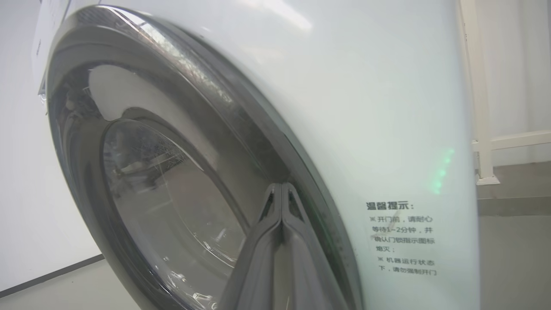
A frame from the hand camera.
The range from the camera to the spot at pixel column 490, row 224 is 68 cm.
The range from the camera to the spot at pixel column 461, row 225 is 9 cm.
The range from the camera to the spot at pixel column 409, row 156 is 9 cm.
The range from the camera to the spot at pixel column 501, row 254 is 57 cm.
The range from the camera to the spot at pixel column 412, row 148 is 9 cm.
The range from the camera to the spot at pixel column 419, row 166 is 9 cm.
